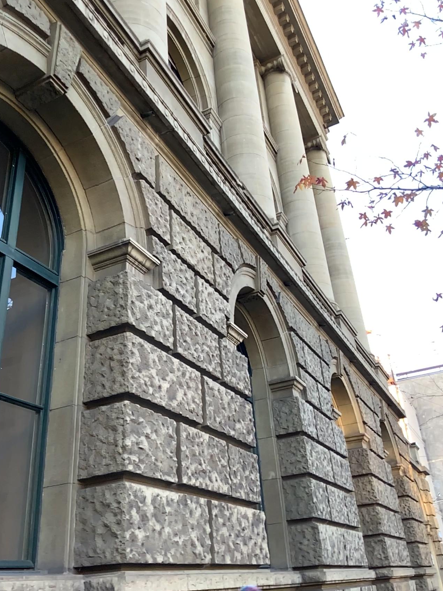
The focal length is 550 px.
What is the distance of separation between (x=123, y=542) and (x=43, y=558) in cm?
52

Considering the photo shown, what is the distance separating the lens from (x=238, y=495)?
16.1 feet

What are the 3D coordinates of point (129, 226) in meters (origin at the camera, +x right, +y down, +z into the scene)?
(-0.75, -0.56, 4.48)

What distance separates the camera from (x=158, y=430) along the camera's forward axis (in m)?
3.96

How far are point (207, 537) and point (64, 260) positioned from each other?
235 centimetres

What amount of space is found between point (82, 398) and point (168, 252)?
165 centimetres

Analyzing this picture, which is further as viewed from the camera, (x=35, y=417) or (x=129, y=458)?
(x=35, y=417)

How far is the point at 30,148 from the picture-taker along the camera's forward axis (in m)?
4.35

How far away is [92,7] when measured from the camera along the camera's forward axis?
4419 millimetres

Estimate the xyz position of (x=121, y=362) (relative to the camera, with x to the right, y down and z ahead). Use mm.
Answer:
(-699, 466, 3874)

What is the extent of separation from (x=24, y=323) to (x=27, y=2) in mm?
2426

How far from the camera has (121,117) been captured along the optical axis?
4.75 m

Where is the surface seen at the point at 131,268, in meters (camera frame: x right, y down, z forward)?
(-0.70, -0.21, 4.33)

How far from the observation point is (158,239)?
15.7 ft

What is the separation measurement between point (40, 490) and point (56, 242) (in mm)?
1909

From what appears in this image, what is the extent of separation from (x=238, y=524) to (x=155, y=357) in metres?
1.65

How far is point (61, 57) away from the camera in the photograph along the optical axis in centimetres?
405

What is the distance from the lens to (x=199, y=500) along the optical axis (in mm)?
4196

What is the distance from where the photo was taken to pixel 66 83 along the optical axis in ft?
13.5
